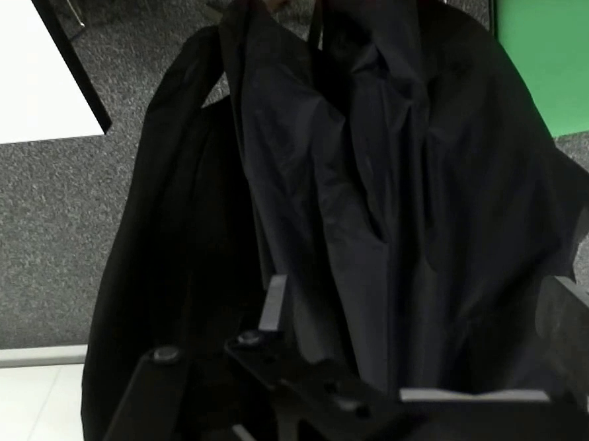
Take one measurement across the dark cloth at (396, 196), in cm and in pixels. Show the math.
True span ≈ 51.8 cm
Edges: (115, 239), (581, 169)
Span in the image = √((581 - 115)² + (239 - 169)²) = 471 px
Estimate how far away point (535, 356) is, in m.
0.321
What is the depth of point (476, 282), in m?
0.381
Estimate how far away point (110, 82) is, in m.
1.316
